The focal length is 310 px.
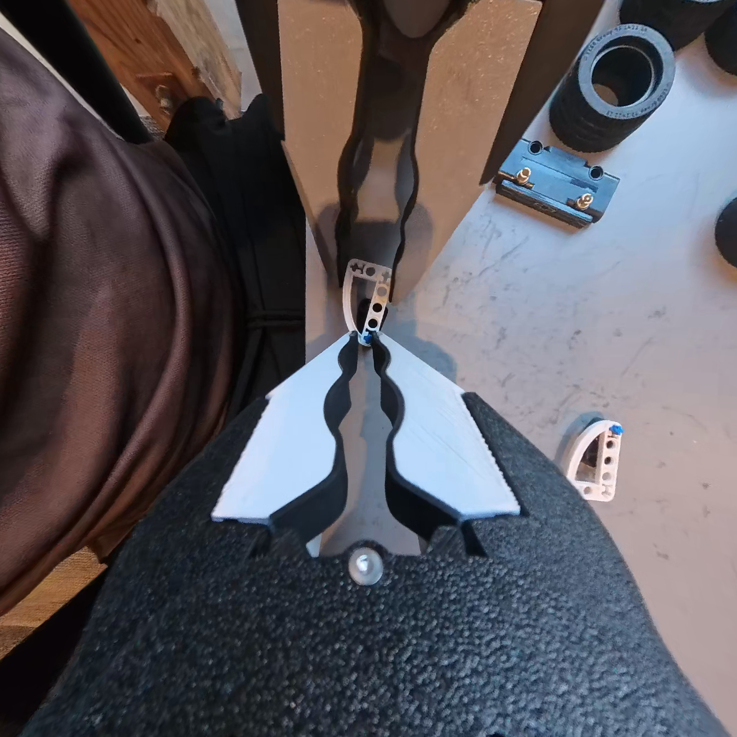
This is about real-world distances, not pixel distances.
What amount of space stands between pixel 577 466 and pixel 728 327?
4.22 inches

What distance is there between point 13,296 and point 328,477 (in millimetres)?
161

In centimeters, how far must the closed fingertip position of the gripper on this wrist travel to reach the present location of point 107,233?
15.1

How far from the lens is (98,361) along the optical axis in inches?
6.26

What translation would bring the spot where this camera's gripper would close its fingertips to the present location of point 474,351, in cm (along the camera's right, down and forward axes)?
(5.7, 0.5, 1.3)

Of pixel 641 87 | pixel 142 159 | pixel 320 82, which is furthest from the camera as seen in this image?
pixel 142 159

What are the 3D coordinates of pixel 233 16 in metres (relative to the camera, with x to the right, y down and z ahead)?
(-0.365, -0.954, 0.837)

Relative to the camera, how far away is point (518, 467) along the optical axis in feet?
0.243

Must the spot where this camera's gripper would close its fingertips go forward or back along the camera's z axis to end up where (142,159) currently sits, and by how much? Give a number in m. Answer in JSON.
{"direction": "forward", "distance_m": 0.061}

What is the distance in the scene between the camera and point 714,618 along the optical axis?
0.529ft

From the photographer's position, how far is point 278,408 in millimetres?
91

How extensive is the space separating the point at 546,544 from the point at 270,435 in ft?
0.217

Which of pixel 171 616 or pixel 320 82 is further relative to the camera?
pixel 320 82

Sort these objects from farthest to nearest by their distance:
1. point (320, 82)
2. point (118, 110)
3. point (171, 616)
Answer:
point (118, 110) → point (320, 82) → point (171, 616)

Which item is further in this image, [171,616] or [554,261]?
[554,261]

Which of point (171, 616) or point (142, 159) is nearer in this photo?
point (171, 616)

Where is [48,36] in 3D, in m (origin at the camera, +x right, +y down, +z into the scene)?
(-0.279, -0.290, 0.270)

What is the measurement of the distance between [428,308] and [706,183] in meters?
0.153

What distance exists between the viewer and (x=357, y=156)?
0.167m

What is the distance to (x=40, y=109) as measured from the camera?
154 mm

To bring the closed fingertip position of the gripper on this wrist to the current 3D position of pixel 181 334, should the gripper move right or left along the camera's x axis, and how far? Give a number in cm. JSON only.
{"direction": "left", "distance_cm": 11.8}

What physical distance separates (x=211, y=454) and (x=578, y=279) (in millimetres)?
185

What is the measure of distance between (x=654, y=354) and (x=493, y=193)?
0.119 meters

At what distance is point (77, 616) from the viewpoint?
0.956 feet

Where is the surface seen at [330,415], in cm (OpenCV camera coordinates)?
(-1.2, 1.4, 9.5)

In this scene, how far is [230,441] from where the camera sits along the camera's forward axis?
8.0cm

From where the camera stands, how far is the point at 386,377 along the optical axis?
10.5 cm
